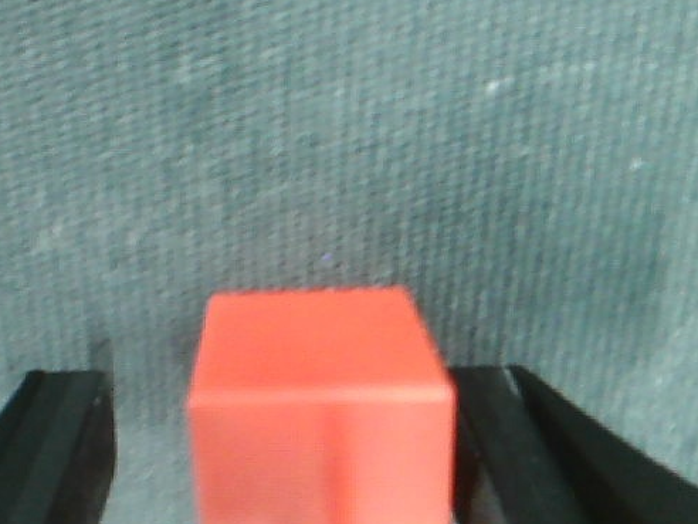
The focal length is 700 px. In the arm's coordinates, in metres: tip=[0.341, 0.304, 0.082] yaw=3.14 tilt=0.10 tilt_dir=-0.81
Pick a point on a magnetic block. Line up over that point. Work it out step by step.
Magnetic block: pixel (318, 426)
Spot straight below the gripper: (269, 400)
Gap right in the picture ≈ 0.008 m
Gap up in the picture ≈ 0.011 m (measured parallel to the ground, though from here the point appears below the landing spot)
Picture right, in the arm's axes = (cos(yaw), sin(yaw)) = (cos(3.14), sin(3.14)) = (-1.000, 0.002)
Picture up, in the arm's axes = (-sin(yaw), cos(yaw)) = (-0.002, -1.000)
Move = gap right × picture right + gap up × picture up = 0.008 × (-1.000, 0.002) + 0.011 × (-0.002, -1.000) = (-0.008, -0.011) m
Target = tip + move = (0.341, 0.304) + (-0.008, -0.011) = (0.333, 0.293) m
Distance to move = √((-0.008)² + (-0.011)²) = 0.014 m
Lined up before the move (within 0.02 m)? 0.014 < 0.02, so yes
